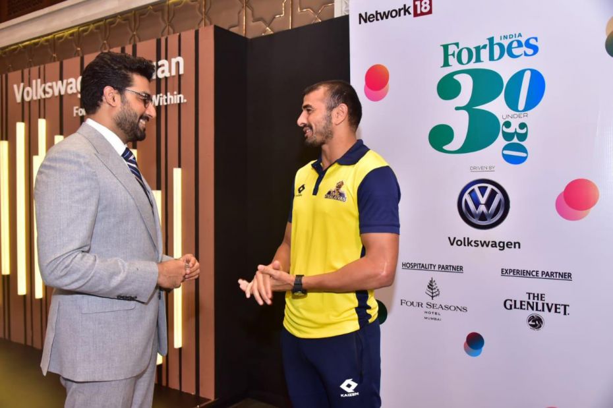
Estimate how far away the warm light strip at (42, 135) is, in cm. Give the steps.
Opposite edges: (41, 118), (42, 156)
Actual span ≈ 29.7 cm
Span in the image = √((42 − 41)² + (156 − 118)²) = 38 px
Focal length ≈ 480 px
Depth = focal length × actual span / span in the image = 480 × 29.7 / 38 = 375.2 cm
